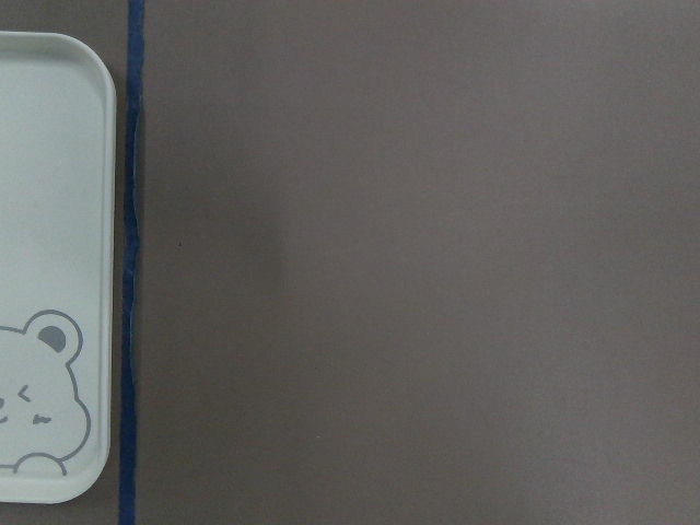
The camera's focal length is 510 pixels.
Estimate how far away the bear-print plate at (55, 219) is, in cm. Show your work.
Physical size ~ 27.0 cm
Edges: (58, 34), (58, 502)
Apparent size = 502 - 34 = 468 px
Depth = focal length * physical size / apparent size = 510 * 27.0 / 468 = 29.4 cm
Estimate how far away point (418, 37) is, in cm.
30.0
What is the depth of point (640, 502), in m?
0.321
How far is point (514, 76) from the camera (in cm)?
30.3
